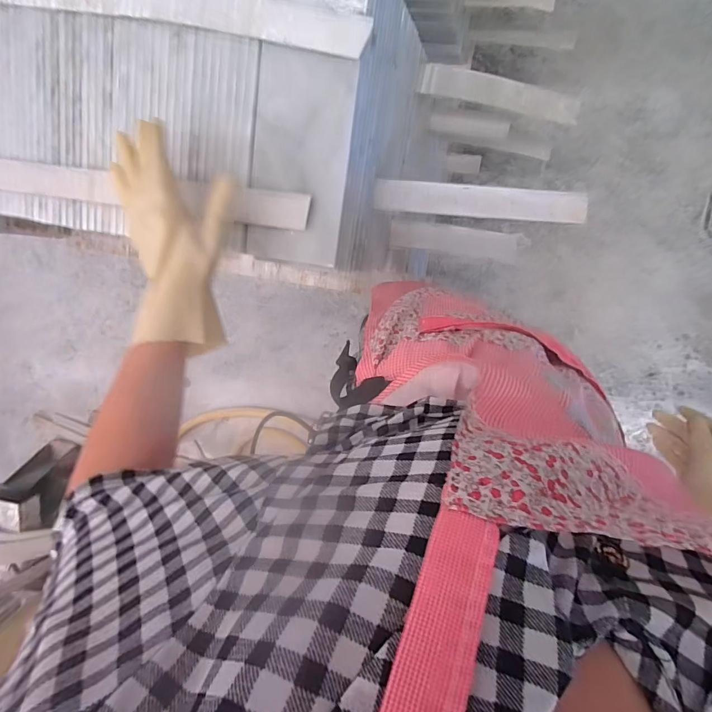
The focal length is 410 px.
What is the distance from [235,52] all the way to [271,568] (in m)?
0.467

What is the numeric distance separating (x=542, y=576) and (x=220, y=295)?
4.123 ft

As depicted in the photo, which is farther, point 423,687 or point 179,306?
point 179,306

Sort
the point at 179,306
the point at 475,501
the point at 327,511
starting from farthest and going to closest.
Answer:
the point at 179,306
the point at 327,511
the point at 475,501

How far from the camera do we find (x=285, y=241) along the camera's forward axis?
0.439 meters

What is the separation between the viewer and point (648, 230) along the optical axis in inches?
39.67

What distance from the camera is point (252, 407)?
1457mm

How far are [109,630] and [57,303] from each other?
1.640m

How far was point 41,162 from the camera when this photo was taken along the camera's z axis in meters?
0.485

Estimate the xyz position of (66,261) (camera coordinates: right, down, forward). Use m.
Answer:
(-1.028, -0.337, 1.443)

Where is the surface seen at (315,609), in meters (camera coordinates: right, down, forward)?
(-0.014, 0.087, 0.139)

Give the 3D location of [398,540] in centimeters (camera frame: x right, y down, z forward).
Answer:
(1.6, 7.2, 15.8)

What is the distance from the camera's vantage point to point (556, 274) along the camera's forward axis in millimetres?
1096

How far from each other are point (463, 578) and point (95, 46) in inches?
23.81

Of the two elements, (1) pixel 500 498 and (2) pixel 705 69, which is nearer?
(1) pixel 500 498

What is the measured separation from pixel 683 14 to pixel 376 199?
3.310 ft

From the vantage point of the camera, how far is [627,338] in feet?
3.570

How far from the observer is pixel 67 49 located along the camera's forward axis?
0.451 meters

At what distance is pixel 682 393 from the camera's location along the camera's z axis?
42.90 inches

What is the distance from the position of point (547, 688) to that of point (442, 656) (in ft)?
0.115

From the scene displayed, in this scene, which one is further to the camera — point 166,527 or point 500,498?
point 166,527

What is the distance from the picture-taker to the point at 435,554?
15.0cm

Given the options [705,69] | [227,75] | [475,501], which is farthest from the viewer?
[705,69]
